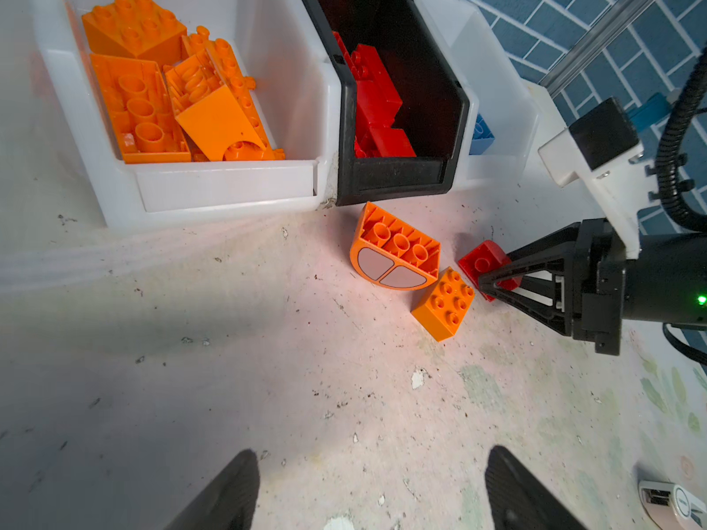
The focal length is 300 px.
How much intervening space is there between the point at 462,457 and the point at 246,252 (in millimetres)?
198

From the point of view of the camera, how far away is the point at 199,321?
168mm

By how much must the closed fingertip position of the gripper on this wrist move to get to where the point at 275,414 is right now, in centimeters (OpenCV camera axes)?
(-4.9, 2.2, 7.2)

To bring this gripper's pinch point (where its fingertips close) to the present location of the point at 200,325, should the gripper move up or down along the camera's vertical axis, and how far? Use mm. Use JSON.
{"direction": "up", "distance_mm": 24}

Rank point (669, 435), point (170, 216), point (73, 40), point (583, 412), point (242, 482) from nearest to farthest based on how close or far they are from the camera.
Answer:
1. point (242, 482)
2. point (73, 40)
3. point (170, 216)
4. point (583, 412)
5. point (669, 435)

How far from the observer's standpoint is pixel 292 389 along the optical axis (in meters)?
0.173

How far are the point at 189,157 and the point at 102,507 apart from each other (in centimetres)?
16.1

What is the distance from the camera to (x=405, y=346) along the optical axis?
216 millimetres

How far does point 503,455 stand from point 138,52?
27.2 centimetres

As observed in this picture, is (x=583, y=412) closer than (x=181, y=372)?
No

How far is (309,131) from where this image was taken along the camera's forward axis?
196 mm

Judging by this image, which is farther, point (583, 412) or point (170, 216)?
point (583, 412)

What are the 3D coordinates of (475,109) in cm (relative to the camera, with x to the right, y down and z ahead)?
(10.0, -11.8, 24.3)

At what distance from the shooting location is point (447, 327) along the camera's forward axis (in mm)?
215

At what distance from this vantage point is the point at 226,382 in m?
0.161

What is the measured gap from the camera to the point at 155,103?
0.193m

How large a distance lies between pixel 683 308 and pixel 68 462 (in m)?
0.323

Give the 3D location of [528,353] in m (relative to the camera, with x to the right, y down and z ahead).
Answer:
(0.169, 0.080, 0.271)

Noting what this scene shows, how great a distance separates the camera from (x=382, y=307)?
22.1cm

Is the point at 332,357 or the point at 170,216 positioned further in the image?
the point at 332,357

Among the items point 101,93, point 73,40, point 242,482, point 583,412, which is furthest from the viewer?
point 583,412

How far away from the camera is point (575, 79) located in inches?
23.78

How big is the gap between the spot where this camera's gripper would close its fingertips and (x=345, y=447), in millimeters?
92

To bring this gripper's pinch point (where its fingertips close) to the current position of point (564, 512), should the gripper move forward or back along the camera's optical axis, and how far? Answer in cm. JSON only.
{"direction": "back", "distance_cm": 3.2}

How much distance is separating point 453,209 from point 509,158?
79 mm

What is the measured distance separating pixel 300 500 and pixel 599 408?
0.314 m

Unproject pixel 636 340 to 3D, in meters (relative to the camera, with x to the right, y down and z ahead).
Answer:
(0.383, 0.095, 0.372)
